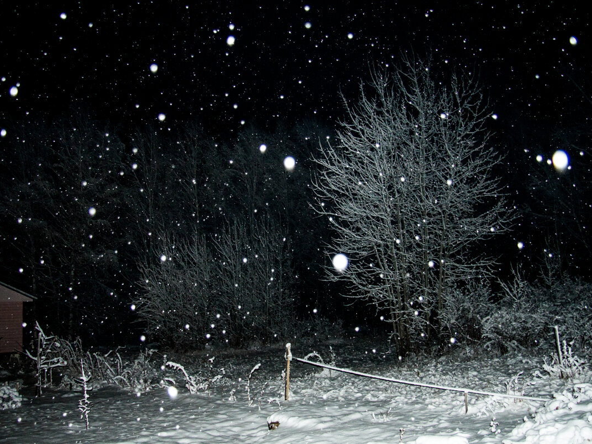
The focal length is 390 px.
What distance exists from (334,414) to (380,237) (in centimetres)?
593

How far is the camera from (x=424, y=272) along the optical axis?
11.4 meters

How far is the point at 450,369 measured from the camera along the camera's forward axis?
29.5ft

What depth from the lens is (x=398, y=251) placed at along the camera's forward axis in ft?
36.9

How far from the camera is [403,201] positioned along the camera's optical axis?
11.3 m

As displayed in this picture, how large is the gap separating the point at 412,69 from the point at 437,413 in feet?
31.3

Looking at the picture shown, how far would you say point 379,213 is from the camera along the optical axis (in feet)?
36.2

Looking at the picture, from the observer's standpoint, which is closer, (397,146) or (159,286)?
(397,146)

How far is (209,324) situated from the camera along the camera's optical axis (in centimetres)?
2010

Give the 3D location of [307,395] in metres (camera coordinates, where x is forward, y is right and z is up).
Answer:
(8.03, 0.25, -3.60)

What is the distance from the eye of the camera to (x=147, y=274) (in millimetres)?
19670

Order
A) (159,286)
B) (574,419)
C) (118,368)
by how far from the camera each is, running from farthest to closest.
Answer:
(159,286), (118,368), (574,419)

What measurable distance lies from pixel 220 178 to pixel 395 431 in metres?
25.1

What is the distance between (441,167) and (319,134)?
746 inches

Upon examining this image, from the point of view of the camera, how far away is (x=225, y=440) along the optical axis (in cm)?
574

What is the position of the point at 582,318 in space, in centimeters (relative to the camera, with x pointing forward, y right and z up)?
(912, 686, -230)

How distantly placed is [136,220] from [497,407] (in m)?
25.4

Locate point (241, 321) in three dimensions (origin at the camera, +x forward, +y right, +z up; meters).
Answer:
(20.64, -2.87, -5.24)

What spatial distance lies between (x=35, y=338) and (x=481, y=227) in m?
20.8

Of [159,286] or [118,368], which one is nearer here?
[118,368]

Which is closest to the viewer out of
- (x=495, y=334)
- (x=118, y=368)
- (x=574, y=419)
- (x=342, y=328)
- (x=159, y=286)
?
(x=574, y=419)

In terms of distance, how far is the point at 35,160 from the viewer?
24.6 m

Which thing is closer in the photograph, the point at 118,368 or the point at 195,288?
the point at 118,368
